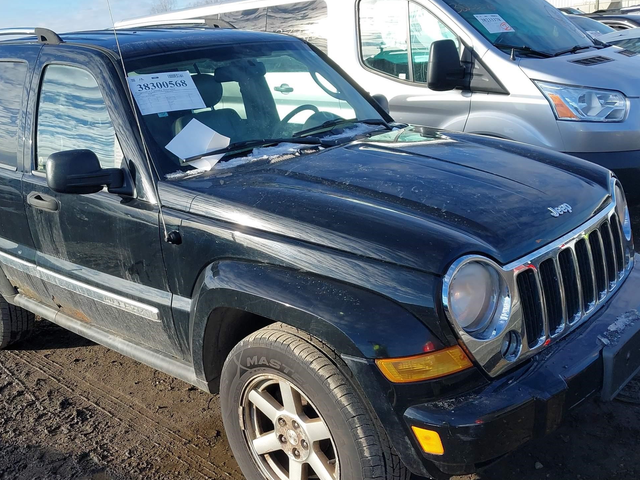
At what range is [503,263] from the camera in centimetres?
242

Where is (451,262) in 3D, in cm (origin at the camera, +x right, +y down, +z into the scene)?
(44, 8, 232)

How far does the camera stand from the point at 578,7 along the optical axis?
3619 centimetres

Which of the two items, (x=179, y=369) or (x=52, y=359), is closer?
(x=179, y=369)

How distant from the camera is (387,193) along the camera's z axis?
2.76m

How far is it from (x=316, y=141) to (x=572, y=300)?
1.46 metres

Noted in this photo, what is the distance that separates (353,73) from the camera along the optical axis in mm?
6403

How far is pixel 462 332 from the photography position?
230 cm

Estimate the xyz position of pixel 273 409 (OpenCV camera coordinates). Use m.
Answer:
(-0.19, 0.68, 2.70)

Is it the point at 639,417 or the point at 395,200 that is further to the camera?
the point at 639,417

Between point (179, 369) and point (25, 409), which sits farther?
point (25, 409)

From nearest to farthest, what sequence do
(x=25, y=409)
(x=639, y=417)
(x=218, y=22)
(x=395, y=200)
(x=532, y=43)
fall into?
(x=395, y=200) → (x=639, y=417) → (x=25, y=409) → (x=218, y=22) → (x=532, y=43)

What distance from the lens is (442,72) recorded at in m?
5.46

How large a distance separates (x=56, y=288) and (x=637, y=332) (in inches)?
114

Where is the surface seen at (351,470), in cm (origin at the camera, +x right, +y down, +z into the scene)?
(11, 83, 244)

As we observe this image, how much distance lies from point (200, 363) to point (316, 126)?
1.47m

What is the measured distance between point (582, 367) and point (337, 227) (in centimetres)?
101

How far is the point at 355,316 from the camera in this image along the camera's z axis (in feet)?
7.57

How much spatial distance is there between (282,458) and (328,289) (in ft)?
3.04

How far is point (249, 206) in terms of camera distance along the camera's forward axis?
8.95 ft

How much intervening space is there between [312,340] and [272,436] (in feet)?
1.78

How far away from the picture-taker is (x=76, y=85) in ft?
11.3

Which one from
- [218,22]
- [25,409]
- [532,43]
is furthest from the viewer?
[532,43]
